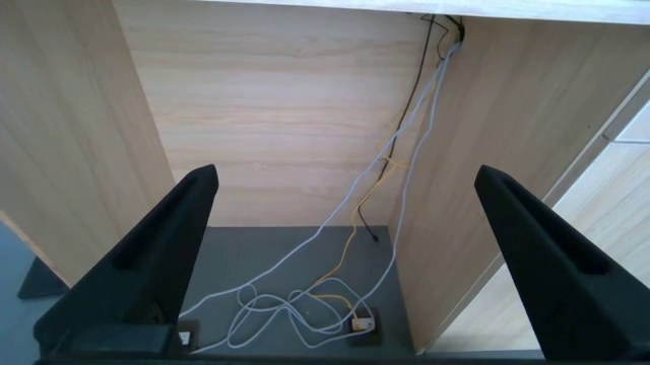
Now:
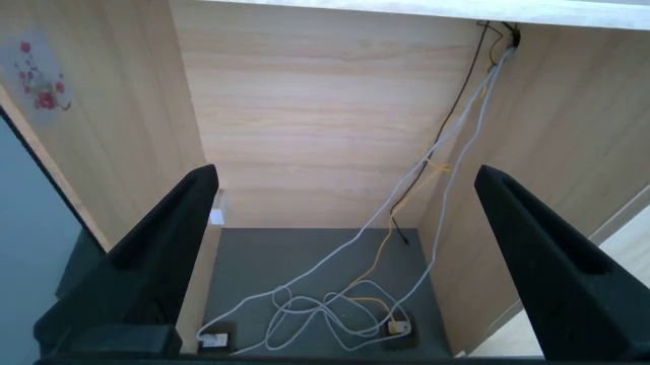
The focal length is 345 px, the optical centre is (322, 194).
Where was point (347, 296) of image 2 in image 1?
[312, 294]
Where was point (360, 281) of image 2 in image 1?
[326, 278]
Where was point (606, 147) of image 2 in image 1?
[531, 137]
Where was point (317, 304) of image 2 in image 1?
[281, 302]
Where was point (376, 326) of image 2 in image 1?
[339, 323]
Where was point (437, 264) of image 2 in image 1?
[400, 260]
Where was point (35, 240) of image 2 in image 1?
out of view
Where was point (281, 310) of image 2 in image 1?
[245, 308]
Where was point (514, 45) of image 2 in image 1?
[460, 39]
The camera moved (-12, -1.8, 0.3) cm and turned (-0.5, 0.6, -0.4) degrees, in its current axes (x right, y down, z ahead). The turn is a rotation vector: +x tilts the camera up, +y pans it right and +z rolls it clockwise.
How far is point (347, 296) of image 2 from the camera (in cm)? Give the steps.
In image 1: (312, 294)
Lens distortion: small
Corrected for the turn = (312, 294) rotated by (0.5, -0.6, 0.4) degrees = (308, 291)
Disparity in x = 308 - 347 = -39 px
Pixels from centre = 308 - 322 = -14 px
Depth = (focal length · move right - pixels from centre · move ahead) / disparity = (345 · (-12) - (-14) · 0.3) / (-39) = (-4140 - (-4.2)) / (-39) = -4135.8 / (-39) = 106.0 cm
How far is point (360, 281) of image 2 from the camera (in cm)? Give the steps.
In image 1: (326, 278)
Lens distortion: small
Corrected for the turn = (326, 278) rotated by (0.5, -0.6, 0.4) degrees = (322, 275)
Disparity in x = 322 - 360 = -38 px
Pixels from centre = 322 - 322 = 0 px
Depth = (focal length · move right - pixels from centre · move ahead) / disparity = (345 · (-12) - 0 · 0.3) / (-38) = (-4140 - 0) / (-38) = -4140 / (-38) = 108.9 cm
